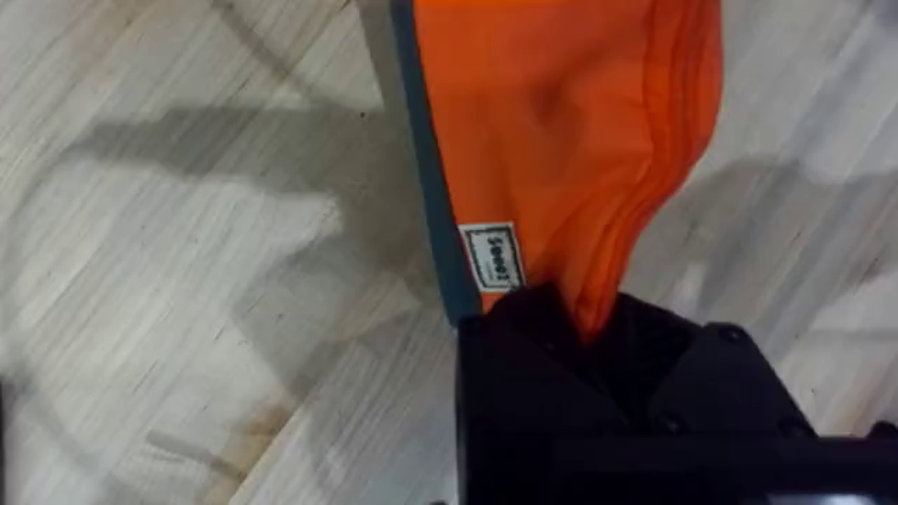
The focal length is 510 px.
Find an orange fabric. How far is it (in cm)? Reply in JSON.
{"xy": [575, 82], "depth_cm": 17.3}
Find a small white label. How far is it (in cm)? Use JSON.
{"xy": [491, 243], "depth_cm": 18.6}
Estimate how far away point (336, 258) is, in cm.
23.2
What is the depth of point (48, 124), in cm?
19.9
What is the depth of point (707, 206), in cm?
28.5
